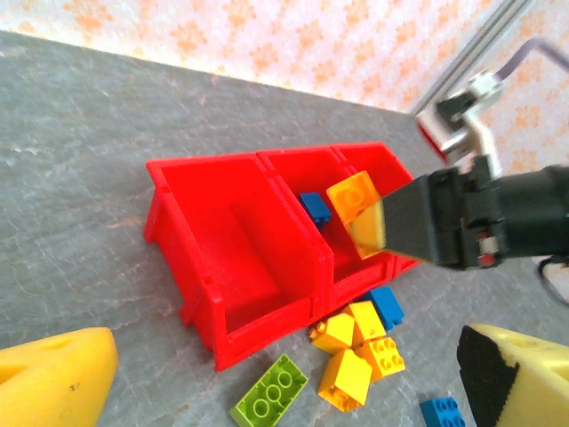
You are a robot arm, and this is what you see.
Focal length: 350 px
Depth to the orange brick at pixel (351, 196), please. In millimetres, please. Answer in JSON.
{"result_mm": 284}
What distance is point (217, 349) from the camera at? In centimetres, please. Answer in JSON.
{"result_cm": 26.1}
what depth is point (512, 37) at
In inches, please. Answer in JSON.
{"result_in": 29.4}
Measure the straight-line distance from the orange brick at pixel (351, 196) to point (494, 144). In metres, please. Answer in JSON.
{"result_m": 0.674}
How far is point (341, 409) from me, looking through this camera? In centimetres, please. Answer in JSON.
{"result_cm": 32.1}
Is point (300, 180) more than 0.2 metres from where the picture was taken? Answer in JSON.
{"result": true}
